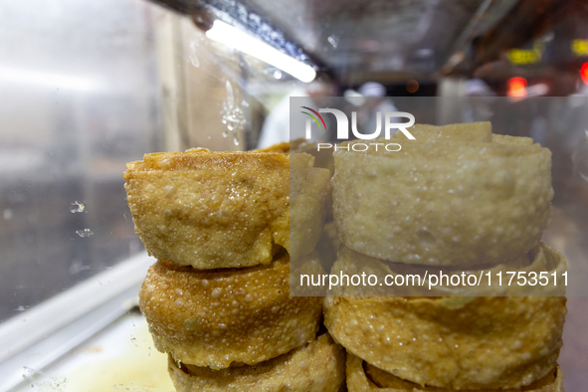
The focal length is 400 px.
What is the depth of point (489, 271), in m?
0.16
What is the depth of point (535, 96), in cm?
17.6
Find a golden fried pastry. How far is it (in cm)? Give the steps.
Position in the image: (452, 338)
Opposite edges: (326, 326), (561, 344)
Size in pixels = √((561 − 326)² + (344 − 326)²) = 236 px
Actual size ≈ 9.8 cm
Depth = focal length × actual size / size in pixels = 400 × 9.8 / 236 = 16.6 cm
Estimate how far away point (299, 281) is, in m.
0.20
